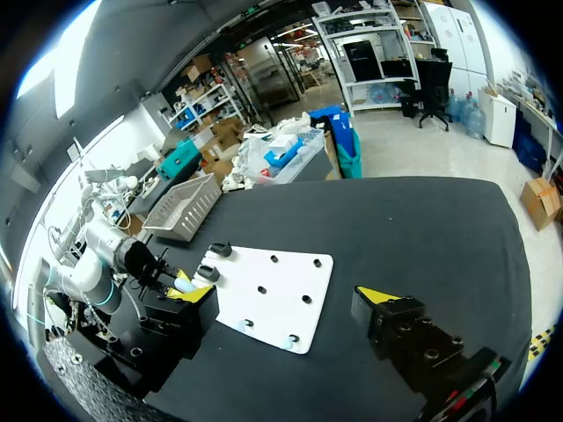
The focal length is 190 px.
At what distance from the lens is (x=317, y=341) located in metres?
0.21

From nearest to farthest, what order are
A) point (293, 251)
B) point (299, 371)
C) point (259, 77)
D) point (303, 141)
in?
1. point (299, 371)
2. point (293, 251)
3. point (303, 141)
4. point (259, 77)

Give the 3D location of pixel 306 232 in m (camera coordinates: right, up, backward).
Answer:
(0.040, -0.022, -0.352)

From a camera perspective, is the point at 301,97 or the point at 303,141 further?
the point at 301,97

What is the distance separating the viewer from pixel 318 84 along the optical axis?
442.3cm

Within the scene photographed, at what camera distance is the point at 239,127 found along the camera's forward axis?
291.3 centimetres

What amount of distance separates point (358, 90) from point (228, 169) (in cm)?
248.6

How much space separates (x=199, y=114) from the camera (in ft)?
11.05

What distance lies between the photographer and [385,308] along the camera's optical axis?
0.07 meters

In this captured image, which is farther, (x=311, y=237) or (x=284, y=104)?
(x=284, y=104)

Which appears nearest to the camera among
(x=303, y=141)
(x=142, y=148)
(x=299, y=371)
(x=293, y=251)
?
(x=299, y=371)

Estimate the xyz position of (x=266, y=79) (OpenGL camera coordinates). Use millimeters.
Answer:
(-563, 4113, -4233)

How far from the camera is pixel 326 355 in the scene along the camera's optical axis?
19.3 centimetres

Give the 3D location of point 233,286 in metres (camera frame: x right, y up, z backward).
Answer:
(-0.097, -0.123, -0.323)

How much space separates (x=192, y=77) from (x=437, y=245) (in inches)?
168.52

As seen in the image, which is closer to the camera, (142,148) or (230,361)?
(230,361)

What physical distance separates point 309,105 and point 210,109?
213.5cm

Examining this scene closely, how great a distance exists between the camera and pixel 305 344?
210 millimetres

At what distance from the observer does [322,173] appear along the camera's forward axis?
83.1 cm

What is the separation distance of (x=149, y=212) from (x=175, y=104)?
4.10m

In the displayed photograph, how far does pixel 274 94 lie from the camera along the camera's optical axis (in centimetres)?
442.8

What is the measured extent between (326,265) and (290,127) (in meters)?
1.00

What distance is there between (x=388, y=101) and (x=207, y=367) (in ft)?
10.91
